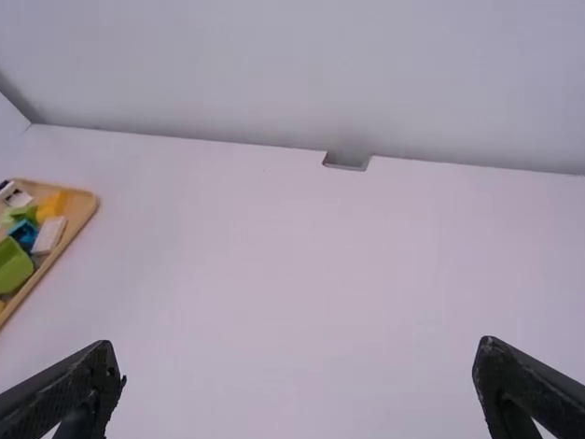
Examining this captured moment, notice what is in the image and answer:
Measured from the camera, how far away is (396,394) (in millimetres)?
321

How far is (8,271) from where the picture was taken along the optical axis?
18.94 inches

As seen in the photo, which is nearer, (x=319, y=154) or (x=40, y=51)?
(x=319, y=154)

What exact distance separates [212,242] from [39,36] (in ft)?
1.585

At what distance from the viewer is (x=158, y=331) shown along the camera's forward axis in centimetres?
42.0

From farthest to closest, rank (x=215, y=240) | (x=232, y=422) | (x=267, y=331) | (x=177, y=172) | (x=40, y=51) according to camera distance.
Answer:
1. (x=40, y=51)
2. (x=177, y=172)
3. (x=215, y=240)
4. (x=267, y=331)
5. (x=232, y=422)

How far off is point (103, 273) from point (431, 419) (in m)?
0.433

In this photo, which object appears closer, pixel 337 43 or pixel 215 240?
pixel 337 43

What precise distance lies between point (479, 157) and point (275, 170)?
0.907ft

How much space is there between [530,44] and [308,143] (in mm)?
305

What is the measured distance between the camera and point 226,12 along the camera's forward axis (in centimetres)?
45.1

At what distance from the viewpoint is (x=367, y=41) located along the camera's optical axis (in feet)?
1.355

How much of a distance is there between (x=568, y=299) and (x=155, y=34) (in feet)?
1.948

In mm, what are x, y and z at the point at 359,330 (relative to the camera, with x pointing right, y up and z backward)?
(67, -111, -365)

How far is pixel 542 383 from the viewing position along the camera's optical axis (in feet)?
0.223

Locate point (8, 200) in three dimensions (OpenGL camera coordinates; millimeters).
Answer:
(-486, 33, -623)

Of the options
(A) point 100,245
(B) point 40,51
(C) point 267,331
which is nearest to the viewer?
(C) point 267,331

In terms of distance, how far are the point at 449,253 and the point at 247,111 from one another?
360 mm

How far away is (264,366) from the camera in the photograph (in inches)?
14.38

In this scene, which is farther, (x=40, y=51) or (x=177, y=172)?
(x=40, y=51)

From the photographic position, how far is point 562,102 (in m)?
0.384

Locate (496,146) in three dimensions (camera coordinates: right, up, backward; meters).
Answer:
(0.254, 0.091, -0.452)

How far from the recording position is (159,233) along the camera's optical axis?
518 mm
